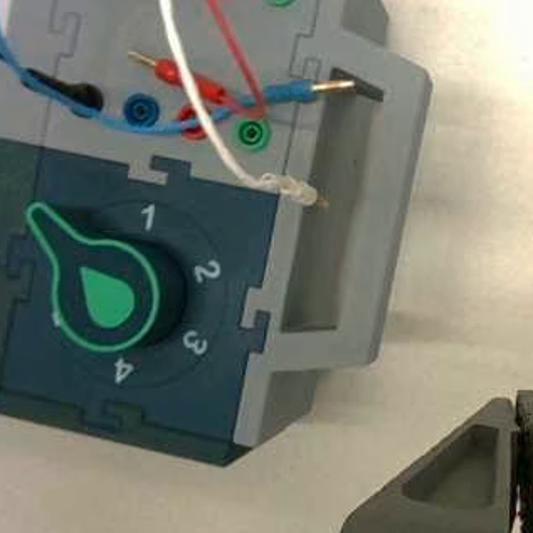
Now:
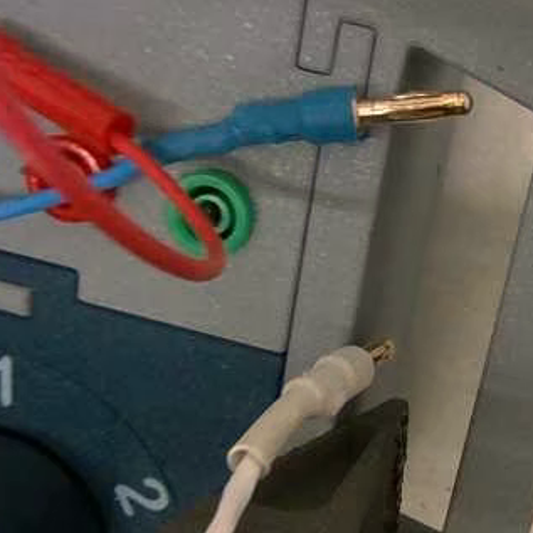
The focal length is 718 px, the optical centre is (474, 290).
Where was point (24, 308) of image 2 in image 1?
[164, 181]
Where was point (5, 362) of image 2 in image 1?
[151, 207]
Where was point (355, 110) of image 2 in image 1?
[312, 87]
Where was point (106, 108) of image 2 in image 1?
[215, 86]
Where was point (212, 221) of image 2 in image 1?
[252, 136]
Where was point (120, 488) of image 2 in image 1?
[197, 268]
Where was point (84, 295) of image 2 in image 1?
[192, 173]
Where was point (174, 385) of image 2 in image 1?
[228, 213]
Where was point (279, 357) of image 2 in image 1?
[276, 196]
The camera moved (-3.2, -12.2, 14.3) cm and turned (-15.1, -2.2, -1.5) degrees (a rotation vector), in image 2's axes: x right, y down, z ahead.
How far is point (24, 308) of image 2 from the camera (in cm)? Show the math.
Match in image 1: (164, 181)
Lens distortion: small
Corrected for the turn = (164, 181) rotated by (15.1, 2.2, 1.5) degrees = (179, -31)
Parallax in y = -31 - 308 = -339 px
Pixels from centre = -31 - 290 = -321 px
Depth = (focal length * move down - pixels from centre * move ahead) / parallax = (718 * (-12.2) - (-321) * 14.3) / (-339) = (-8759.6 - (-4590.3)) / (-339) = -4169.3 / (-339) = 12.3 cm
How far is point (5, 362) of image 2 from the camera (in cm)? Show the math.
Match in image 1: (151, 207)
Lens distortion: small
Corrected for the turn = (151, 207) rotated by (15.1, 2.2, 1.5) degrees = (167, -1)
Parallax in y = -1 - 362 = -363 px
Pixels from centre = -1 - 290 = -291 px
Depth = (focal length * move down - pixels from centre * move ahead) / parallax = (718 * (-12.2) - (-291) * 14.3) / (-363) = (-8759.6 - (-4161.3)) / (-363) = -4598.3 / (-363) = 12.7 cm
